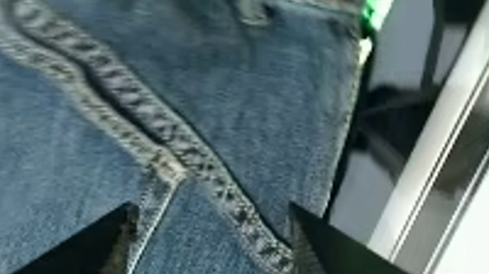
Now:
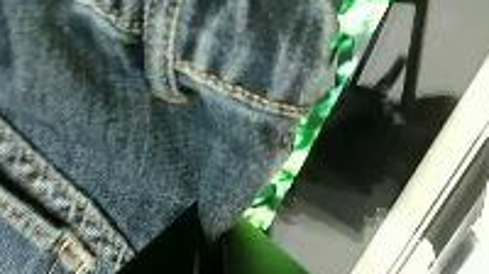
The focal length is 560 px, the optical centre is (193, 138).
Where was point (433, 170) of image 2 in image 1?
[462, 78]
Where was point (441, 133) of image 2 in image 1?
[465, 46]
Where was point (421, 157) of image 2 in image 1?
[451, 69]
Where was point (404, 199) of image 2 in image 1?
[439, 106]
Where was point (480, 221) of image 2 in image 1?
out of view
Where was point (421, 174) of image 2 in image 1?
[452, 83]
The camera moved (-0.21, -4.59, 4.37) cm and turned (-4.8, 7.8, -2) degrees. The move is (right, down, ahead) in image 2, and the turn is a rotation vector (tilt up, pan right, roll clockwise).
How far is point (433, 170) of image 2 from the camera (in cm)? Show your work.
In image 1: (462, 78)
Lens distortion: small
With the camera's turn undone = (462, 78) rotated by (4.8, -7.8, 2) degrees = (378, 42)
Parallax in y = 42 - 170 = -128 px
Pixels from centre = 42 - 138 = -96 px
Depth = (focal length * move down - pixels from centre * move ahead) / parallax = (560 * (-4.59) - (-96) * 4.37) / (-128) = (-2570.4 - (-419.52)) / (-128) = -2150.88 / (-128) = 16.8 cm
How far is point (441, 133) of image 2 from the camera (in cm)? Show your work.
In image 1: (465, 46)
Lens distortion: small
With the camera's turn undone = (465, 46) rotated by (4.8, -7.8, 2) degrees = (383, 11)
Parallax in y = 11 - 133 = -122 px
Pixels from centre = 11 - 138 = -127 px
Depth = (focal length * move down - pixels from centre * move ahead) / parallax = (560 * (-4.59) - (-127) * 4.37) / (-122) = (-2570.4 - (-554.99)) / (-122) = -2015.41 / (-122) = 16.5 cm
